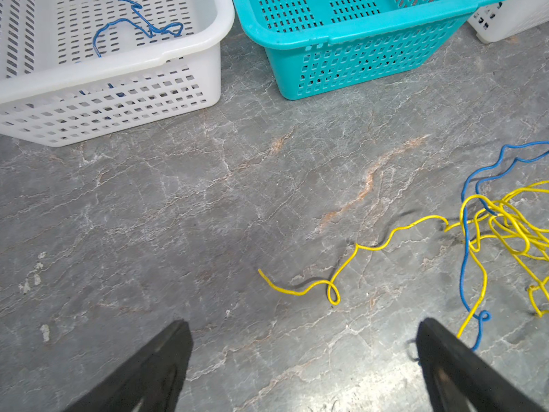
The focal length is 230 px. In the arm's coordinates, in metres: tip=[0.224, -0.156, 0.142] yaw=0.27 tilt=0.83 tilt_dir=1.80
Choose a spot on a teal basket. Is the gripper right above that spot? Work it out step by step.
Teal basket: at (324, 60)
Spot straight below the gripper: (290, 314)
Gap right in the image ≈ 0.030 m
Gap up in the image ≈ 0.214 m
Image right, in the arm's axes = (cos(yaw), sin(yaw)) = (cos(0.27), sin(0.27)) = (0.964, 0.267)
Image up, in the arm's axes = (-sin(yaw), cos(yaw)) = (-0.267, 0.964)
Move = gap right * image right + gap up * image up = 0.030 * (0.964, 0.267) + 0.214 * (-0.267, 0.964) = (-0.028, 0.214) m
Target = tip + move = (0.224, -0.156) + (-0.028, 0.214) = (0.196, 0.058) m
Length of the move = sqrt((-0.028)^2 + 0.214^2) = 0.216 m
Lined up (within 0.02 m)? 0.216 >= 0.02, so no
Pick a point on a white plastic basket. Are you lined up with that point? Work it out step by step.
White plastic basket: at (35, 83)
Spot straight below the gripper: (290, 314)
Gap right in the image ≈ -0.177 m
Gap up in the image ≈ 0.143 m
Image right, in the arm's axes = (cos(yaw), sin(yaw)) = (cos(0.27), sin(0.27)) = (0.964, 0.267)
Image up, in the arm's axes = (-sin(yaw), cos(yaw)) = (-0.267, 0.964)
Move = gap right * image right + gap up * image up = -0.177 * (0.964, 0.267) + 0.143 * (-0.267, 0.964) = (-0.209, 0.091) m
Target = tip + move = (0.224, -0.156) + (-0.209, 0.091) = (0.015, -0.065) m
Length of the move = sqrt((-0.209)^2 + 0.091^2) = 0.228 m
Lined up (within 0.02 m)? 0.228 >= 0.02, so no
